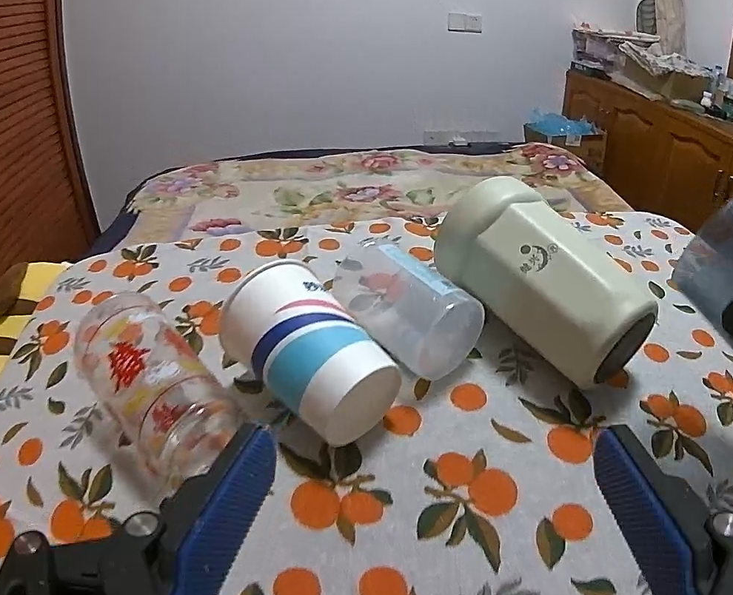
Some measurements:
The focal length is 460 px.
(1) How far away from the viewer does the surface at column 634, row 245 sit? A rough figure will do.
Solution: I'd estimate 0.4 m.
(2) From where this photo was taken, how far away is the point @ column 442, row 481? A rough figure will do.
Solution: Its depth is about 0.2 m.
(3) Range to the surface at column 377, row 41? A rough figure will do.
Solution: The surface at column 377, row 41 sits about 1.9 m away.
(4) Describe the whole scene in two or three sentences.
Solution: Several cups and containers lie on their sides on a white cloth printed with oranges and leaves, including a clear one with red markings, a white one with blue bands, a plain translucent one and a pale green one. Behind them is a floral-patterned cover in front of a pale wall. A wooden cabinet with assorted items on top stands at the right, and the gripper's two fingers show at the bottom.
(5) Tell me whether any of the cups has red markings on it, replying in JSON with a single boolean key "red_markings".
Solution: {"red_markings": true}
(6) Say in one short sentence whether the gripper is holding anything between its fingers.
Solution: No, there is nothing held between the gripper's fingers.
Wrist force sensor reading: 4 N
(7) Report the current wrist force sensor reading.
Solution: 4 N
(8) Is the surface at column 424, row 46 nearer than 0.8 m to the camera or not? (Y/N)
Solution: N
